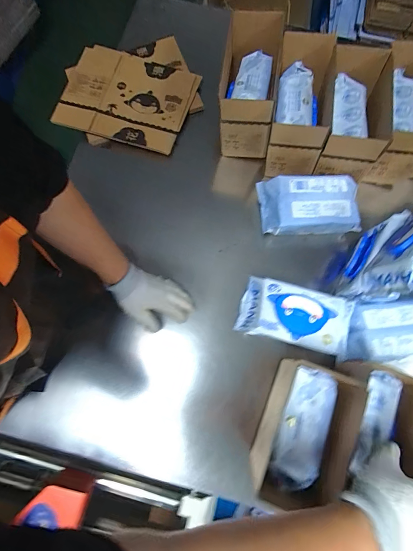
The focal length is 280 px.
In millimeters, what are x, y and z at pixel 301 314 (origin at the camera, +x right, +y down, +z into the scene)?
(171, 71, 507)

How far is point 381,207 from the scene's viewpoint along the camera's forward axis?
75.1cm

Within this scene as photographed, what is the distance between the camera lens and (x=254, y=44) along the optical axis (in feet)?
1.826

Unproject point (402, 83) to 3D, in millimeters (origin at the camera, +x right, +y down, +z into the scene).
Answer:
(393, -384, 565)

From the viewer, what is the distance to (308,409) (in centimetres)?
43.8

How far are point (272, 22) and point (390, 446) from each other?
0.687m

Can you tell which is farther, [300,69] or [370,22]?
[370,22]

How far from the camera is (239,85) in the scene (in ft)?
1.801

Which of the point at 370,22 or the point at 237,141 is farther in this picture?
the point at 370,22

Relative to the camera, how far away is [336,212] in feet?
1.785

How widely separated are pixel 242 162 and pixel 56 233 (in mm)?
438

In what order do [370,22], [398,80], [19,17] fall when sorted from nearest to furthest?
[398,80] < [370,22] < [19,17]

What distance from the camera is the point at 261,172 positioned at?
673 mm

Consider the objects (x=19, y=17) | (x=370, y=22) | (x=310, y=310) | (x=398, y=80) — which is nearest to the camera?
(x=310, y=310)

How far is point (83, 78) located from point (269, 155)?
484 mm

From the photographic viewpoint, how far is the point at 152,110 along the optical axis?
643 millimetres

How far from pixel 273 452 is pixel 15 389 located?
0.418 metres

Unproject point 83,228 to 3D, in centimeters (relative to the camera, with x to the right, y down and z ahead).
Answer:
(-19.2, -7.2, 43.7)

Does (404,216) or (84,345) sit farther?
(84,345)

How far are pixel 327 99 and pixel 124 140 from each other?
45.2 cm

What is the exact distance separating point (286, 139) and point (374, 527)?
1.801 ft

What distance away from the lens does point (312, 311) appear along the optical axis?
50.7 cm

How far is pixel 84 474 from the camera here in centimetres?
53.4
